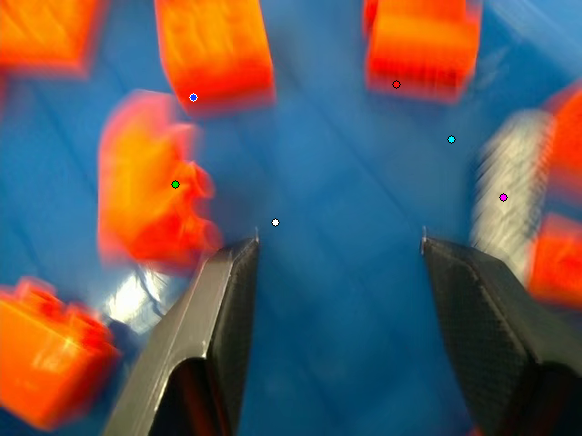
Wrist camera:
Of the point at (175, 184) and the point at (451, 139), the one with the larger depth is the point at (451, 139).
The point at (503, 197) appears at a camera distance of 9.9 cm.
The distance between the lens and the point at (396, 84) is 11.9 cm.
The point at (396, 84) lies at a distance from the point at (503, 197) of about 5.0 cm.
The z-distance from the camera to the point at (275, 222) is 10.8 cm.
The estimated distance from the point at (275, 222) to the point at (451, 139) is 6.1 cm.
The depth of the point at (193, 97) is 11.3 cm.
